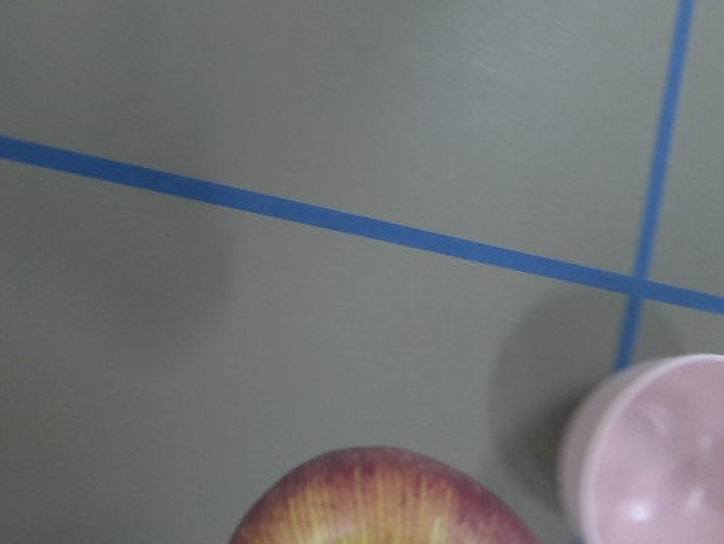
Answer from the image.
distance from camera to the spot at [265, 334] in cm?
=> 30.3 cm
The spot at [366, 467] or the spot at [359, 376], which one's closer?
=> the spot at [366, 467]
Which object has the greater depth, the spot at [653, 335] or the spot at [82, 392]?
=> the spot at [653, 335]
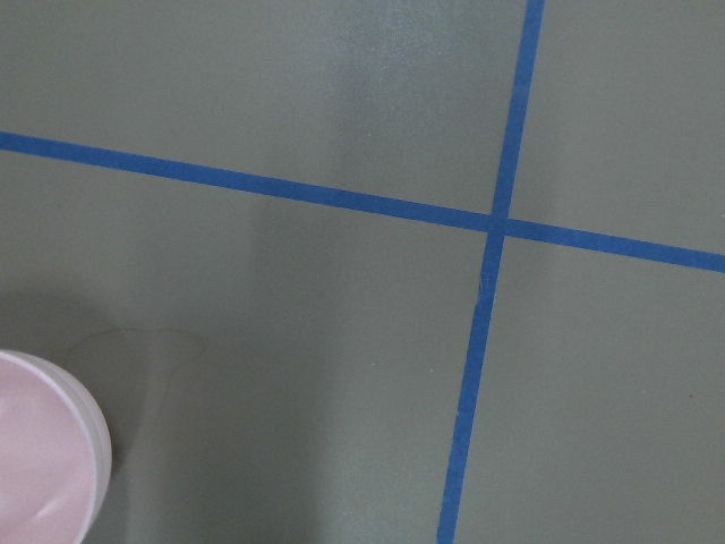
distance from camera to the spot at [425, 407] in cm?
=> 29.8 cm
